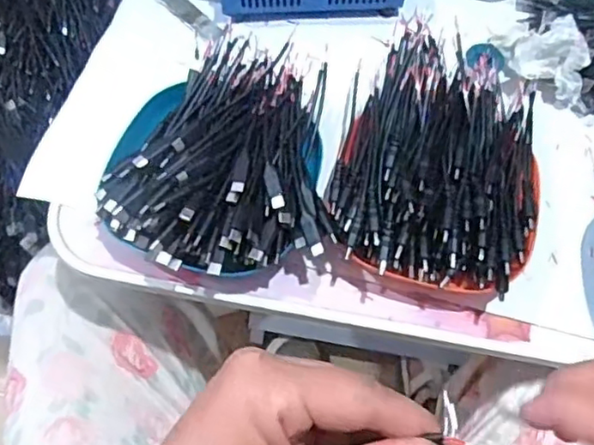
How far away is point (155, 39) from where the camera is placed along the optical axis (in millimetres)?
508

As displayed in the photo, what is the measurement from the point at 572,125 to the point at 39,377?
455mm

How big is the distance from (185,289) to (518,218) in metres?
0.223

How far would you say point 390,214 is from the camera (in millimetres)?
390

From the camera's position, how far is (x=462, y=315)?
16.30 inches

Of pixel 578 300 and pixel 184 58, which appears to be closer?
pixel 578 300

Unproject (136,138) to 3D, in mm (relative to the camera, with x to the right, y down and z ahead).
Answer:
(-108, -57, 427)

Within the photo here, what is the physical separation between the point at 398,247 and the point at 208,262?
117 mm

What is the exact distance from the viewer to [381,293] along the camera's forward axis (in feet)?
1.381

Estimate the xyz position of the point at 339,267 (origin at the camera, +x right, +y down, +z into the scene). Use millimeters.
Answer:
(29, 31, 426)

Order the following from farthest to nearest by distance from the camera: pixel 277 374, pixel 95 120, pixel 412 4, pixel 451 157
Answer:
pixel 412 4 → pixel 95 120 → pixel 451 157 → pixel 277 374

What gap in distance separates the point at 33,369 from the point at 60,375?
22mm

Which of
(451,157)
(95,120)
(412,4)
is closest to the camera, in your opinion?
(451,157)

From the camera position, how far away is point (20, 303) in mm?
521

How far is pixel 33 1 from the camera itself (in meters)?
0.793

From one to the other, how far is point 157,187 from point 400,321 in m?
0.180

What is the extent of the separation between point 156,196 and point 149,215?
1.2cm

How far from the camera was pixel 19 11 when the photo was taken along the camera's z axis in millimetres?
799

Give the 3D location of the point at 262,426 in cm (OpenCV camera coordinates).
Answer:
(-1.1, 6.7, 20.8)

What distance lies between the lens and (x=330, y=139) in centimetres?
43.6

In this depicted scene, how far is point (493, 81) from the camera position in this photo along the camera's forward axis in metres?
0.445

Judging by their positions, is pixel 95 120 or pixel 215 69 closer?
pixel 215 69
